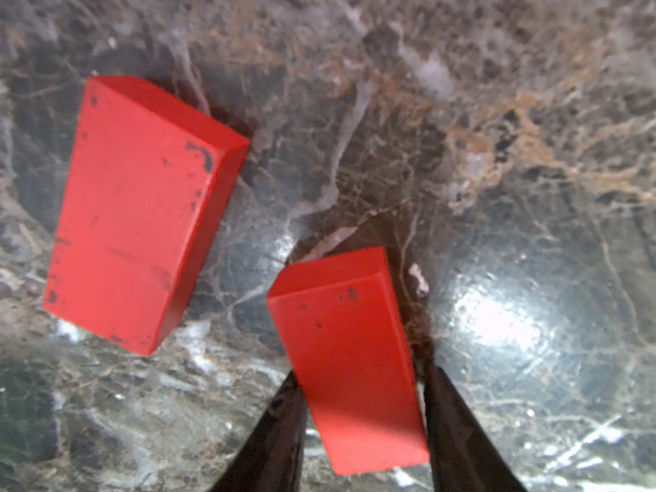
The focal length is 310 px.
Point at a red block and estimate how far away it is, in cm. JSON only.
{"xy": [334, 312], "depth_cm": 7.4}
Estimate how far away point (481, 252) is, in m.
0.083
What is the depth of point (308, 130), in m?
0.076
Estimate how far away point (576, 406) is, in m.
0.098
